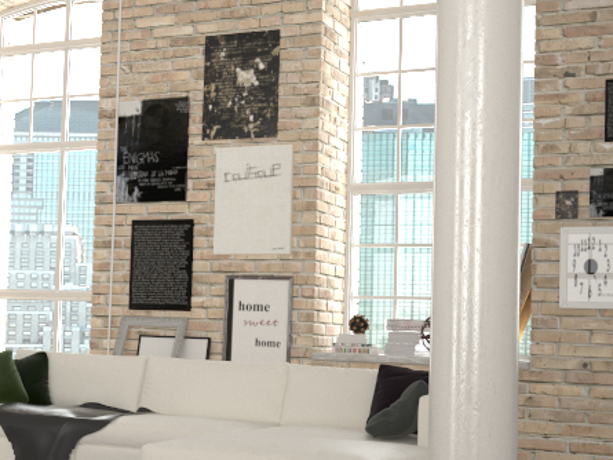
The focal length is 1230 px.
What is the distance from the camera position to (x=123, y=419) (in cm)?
687

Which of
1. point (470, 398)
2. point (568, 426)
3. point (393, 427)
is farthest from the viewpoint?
point (568, 426)

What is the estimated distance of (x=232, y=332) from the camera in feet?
29.1

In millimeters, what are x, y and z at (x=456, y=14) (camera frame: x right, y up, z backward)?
(410, 605, -3609)

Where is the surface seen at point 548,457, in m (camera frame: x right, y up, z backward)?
(1.49, -1.43, -8.10)

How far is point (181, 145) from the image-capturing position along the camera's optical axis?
360 inches

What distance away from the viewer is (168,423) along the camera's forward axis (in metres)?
6.77

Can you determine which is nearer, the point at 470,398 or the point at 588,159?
the point at 470,398

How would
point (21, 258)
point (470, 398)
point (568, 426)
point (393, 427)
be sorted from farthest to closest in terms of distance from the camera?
point (21, 258), point (568, 426), point (393, 427), point (470, 398)

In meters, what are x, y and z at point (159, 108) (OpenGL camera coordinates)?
(-1.10, 0.92, -9.23)

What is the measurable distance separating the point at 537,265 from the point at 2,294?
4.57 m

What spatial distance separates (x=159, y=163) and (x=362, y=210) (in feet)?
5.10

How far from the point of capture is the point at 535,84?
8357 millimetres

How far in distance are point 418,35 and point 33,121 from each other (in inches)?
132

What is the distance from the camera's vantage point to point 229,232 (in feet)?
29.3

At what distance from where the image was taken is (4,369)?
7543 mm

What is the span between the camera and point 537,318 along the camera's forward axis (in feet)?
26.9

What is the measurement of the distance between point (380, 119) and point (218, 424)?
11.2 ft

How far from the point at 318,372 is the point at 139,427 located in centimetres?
115

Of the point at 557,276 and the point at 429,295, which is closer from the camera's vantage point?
the point at 557,276

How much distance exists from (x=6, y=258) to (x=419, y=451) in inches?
218

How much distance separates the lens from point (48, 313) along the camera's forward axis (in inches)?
402

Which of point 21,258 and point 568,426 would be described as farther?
point 21,258
